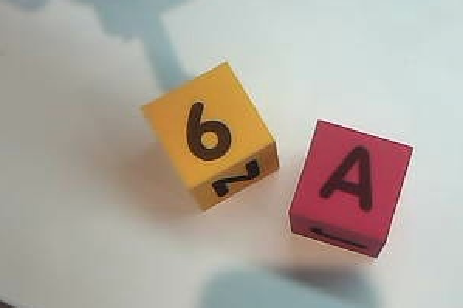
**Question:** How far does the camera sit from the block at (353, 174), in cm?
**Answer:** Around 34.9 centimetres.

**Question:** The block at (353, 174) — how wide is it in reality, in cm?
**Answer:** Close to 5.0 centimetres.

